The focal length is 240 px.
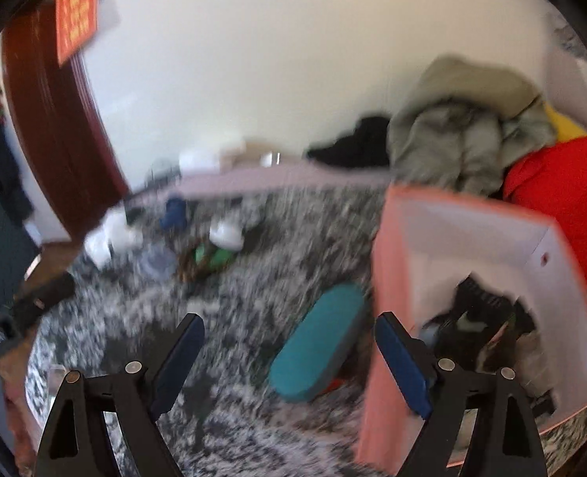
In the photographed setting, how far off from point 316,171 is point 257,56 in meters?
0.375

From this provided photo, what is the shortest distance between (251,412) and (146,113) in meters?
0.902

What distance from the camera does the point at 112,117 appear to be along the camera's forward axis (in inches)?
25.69

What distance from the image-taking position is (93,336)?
293mm

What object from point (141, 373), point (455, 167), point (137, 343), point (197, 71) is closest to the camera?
point (141, 373)

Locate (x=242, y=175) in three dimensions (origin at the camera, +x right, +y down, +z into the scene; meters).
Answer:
(-0.137, -0.171, 0.625)

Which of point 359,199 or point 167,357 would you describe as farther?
point 359,199

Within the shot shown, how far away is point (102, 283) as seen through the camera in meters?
0.383

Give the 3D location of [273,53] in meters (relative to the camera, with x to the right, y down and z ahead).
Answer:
(-0.052, -0.509, 0.517)

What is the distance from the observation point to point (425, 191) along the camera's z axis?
0.954 feet

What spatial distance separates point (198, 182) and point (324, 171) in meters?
0.347

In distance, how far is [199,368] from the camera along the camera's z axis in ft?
0.863

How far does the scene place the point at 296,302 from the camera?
33.1 centimetres

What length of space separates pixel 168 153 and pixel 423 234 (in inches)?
33.17

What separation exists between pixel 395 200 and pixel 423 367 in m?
0.251

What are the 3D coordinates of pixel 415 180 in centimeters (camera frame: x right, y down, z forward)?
(21.9, -10.6, 38.7)

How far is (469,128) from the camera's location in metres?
0.337

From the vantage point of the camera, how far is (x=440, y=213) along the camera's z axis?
29.6cm

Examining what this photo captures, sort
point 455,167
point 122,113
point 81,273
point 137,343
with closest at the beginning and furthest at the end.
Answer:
point 137,343
point 455,167
point 81,273
point 122,113

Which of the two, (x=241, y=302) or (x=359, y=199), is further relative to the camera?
(x=359, y=199)

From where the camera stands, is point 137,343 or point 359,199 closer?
point 137,343

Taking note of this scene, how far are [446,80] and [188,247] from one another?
60.1 cm

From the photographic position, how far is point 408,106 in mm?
361
